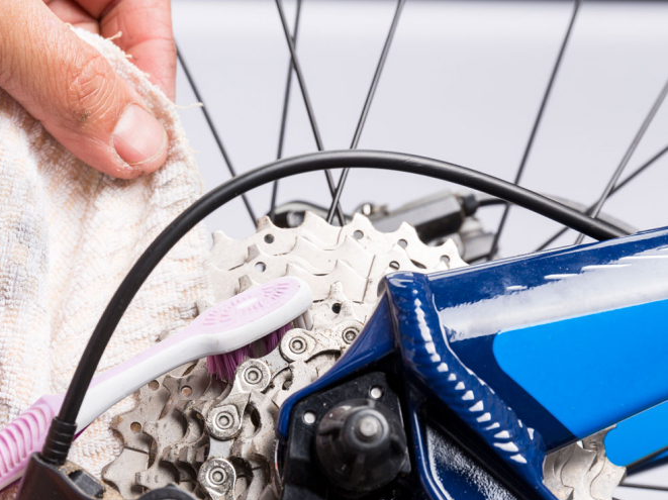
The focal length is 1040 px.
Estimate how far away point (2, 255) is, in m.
0.37
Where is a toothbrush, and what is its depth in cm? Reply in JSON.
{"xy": [140, 371], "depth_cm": 33.6}
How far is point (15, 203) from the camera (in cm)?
37.1
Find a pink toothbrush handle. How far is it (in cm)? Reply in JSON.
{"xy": [11, 448], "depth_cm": 32.5}
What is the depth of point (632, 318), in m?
0.31
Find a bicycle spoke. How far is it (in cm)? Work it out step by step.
Pixel: (212, 128)
Endpoints: (176, 45), (257, 223)
Apparent size = √((257 − 176)² + (223 − 45)²) = 196 px
Actual size ≈ 8.9 cm
Depth = focal length × actual size ÷ apparent size = 1040 × 8.9 ÷ 196 = 47.2 cm
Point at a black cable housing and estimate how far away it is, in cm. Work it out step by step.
Pixel: (252, 183)
Endpoints: (50, 429), (531, 191)
Apparent size = √((531 − 50)² + (429 − 191)²) = 537 px
Actual size ≈ 15.9 cm
Depth = focal length × actual size ÷ apparent size = 1040 × 15.9 ÷ 537 = 30.8 cm
